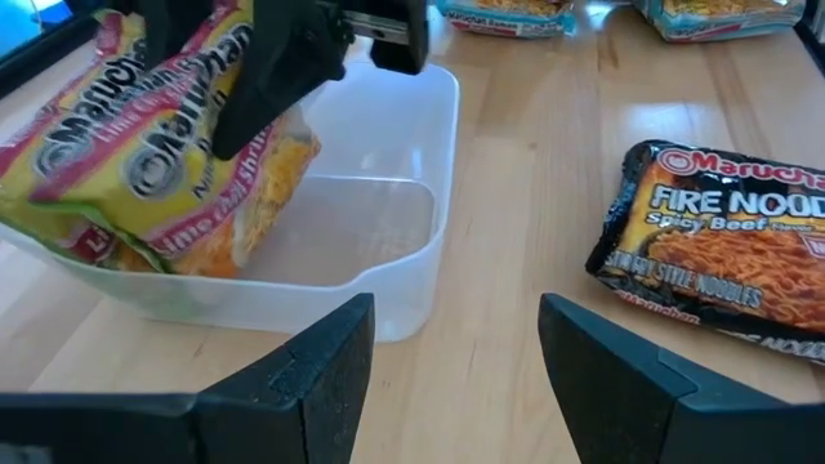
(1) Is the yellow shrimp pack @ x=190, y=205 less than 2 inches from the gripper's fingertips? True or false?
Solution: False.
(2) Is the black Maruchan noodle packet less than 3.2 inches from the gripper's fingertips? True or false?
Solution: False.
